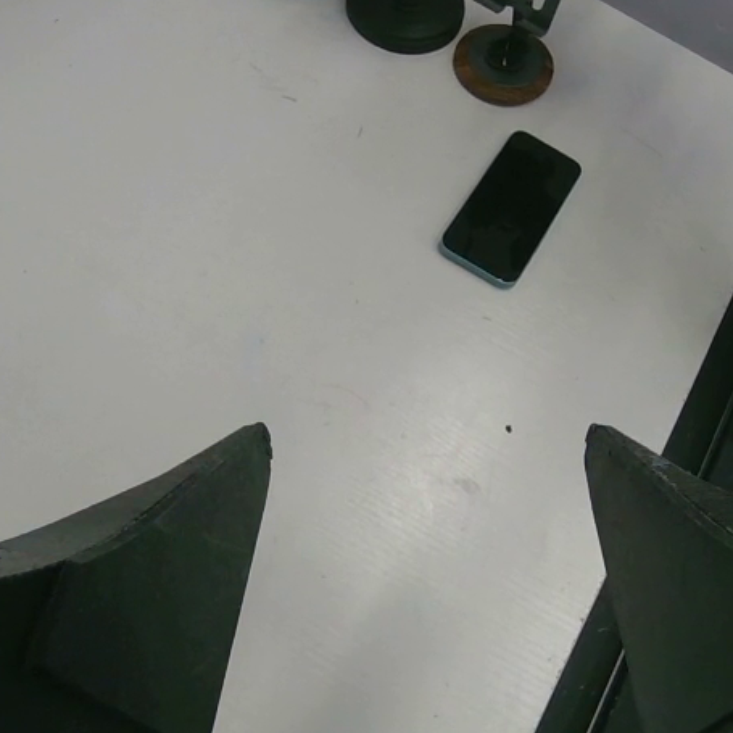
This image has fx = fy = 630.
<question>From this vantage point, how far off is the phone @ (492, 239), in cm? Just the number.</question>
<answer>51.3</answer>
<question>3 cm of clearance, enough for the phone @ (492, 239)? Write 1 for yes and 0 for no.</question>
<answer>0</answer>
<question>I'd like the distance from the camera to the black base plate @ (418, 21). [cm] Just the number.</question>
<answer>56.9</answer>
